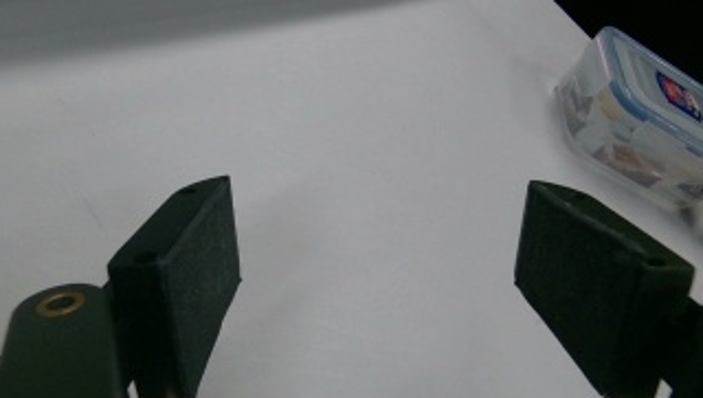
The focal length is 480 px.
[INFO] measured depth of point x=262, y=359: 6.0 inches
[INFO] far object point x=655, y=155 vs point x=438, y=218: point x=655, y=155
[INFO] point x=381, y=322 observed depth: 7.1 inches
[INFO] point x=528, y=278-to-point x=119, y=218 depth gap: 1.9 inches
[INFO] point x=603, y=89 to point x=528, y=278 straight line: 9.4 inches
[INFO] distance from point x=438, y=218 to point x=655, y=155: 6.7 inches
